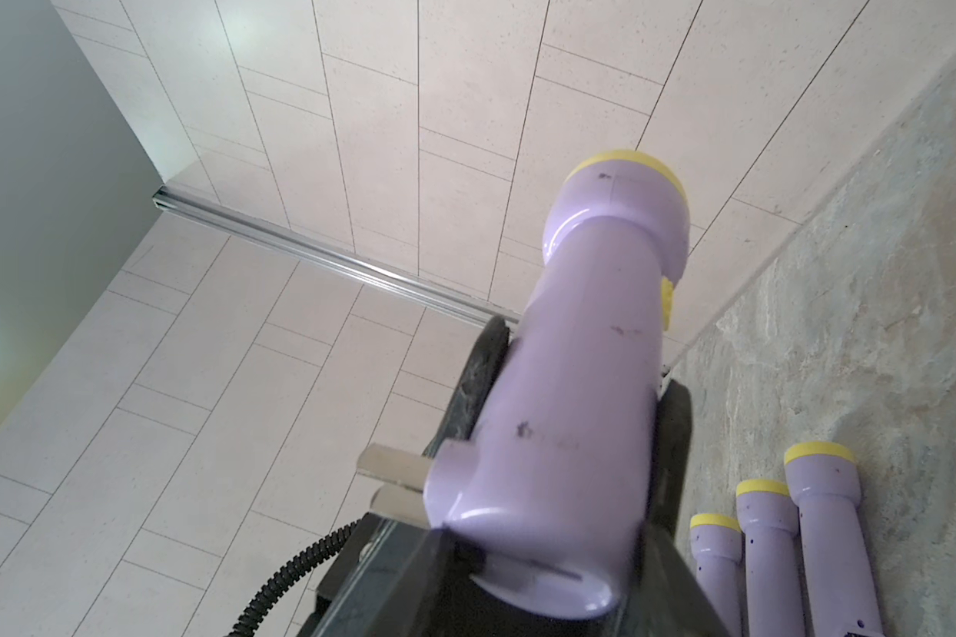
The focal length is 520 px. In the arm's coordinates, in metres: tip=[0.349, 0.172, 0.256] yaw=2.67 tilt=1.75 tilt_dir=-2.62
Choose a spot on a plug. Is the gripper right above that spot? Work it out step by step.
Plug: at (390, 480)
Where the gripper would land: (565, 558)
Offset right in the picture: about -0.002 m
Offset up in the picture: about 0.009 m
Picture right, in the arm's axes = (cos(yaw), sin(yaw)) = (cos(2.67), sin(2.67)) = (-0.891, 0.454)
Picture up, in the arm's axes = (-sin(yaw), cos(yaw)) = (-0.454, -0.891)
Move = offset right * picture right + offset up * picture up = -0.002 * (-0.891, 0.454) + 0.009 * (-0.454, -0.891) = (-0.002, -0.009) m
Target = tip + move = (0.349, 0.172) + (-0.002, -0.009) = (0.347, 0.163) m
Distance to move = sqrt((-0.002)^2 + (-0.009)^2) = 0.009 m
Lined up (within 0.02 m)? 0.009 < 0.02, so yes
